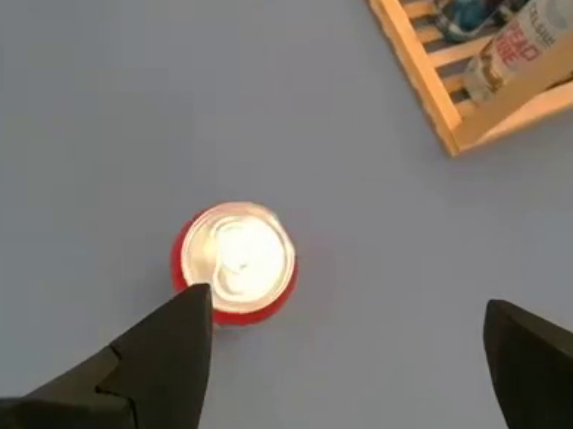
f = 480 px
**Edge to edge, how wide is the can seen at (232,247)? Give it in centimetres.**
Roughly 5.9 centimetres.

